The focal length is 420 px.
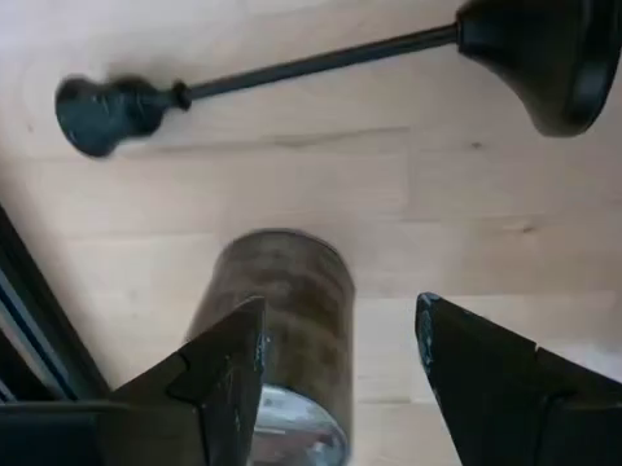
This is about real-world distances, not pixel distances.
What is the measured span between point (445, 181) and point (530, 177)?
0.113ft

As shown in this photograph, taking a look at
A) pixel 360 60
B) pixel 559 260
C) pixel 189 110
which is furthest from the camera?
pixel 559 260

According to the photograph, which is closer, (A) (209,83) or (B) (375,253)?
(A) (209,83)

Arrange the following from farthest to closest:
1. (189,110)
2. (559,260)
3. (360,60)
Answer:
(559,260) → (189,110) → (360,60)

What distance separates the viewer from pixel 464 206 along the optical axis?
0.622 ft

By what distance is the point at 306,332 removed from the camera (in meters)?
0.154

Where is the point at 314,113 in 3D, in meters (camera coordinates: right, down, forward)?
(0.001, -0.049, 0.171)

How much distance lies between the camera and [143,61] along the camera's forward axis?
16.5 cm

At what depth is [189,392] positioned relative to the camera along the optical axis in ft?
0.197

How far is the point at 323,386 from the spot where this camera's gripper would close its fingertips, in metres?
0.044

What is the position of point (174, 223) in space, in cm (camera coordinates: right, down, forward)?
(-7.0, -0.5, 21.2)

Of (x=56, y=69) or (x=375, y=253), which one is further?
(x=375, y=253)

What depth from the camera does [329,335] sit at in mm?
161

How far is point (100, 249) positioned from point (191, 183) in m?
0.075

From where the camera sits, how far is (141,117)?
163mm

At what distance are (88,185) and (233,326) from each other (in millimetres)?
158

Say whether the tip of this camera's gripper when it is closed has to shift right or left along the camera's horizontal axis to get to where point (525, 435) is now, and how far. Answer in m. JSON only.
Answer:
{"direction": "right", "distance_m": 0.026}

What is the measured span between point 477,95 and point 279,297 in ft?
0.355

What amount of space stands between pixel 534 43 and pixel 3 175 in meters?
0.233

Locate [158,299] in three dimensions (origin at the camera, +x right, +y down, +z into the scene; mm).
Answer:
(-92, 40, 248)

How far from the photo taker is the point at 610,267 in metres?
0.200

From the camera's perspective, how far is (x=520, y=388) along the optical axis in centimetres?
6.4

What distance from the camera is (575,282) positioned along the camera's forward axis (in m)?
0.208

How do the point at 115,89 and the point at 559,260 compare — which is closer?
the point at 115,89

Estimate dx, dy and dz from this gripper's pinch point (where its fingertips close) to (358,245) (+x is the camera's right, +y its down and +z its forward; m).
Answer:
(0.016, -0.014, 0.099)

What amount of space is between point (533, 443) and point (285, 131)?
0.469 ft

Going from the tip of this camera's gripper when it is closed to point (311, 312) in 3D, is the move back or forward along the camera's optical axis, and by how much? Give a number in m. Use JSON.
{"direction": "forward", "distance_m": 0.054}
